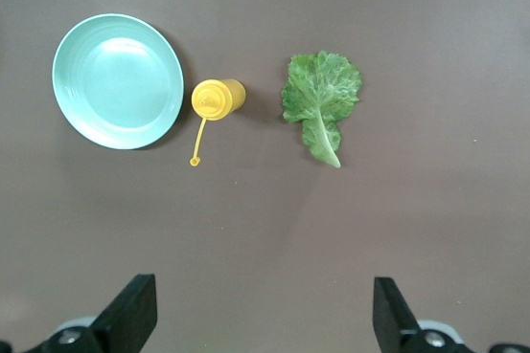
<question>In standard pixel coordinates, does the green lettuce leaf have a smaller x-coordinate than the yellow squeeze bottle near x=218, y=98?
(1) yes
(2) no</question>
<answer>(2)</answer>
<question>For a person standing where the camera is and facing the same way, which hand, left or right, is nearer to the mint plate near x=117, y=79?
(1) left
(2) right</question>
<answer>(1)</answer>
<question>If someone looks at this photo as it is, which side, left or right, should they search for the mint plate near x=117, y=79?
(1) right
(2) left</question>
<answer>(2)</answer>
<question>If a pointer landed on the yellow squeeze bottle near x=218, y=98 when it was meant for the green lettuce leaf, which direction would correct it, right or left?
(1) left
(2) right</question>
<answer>(2)</answer>
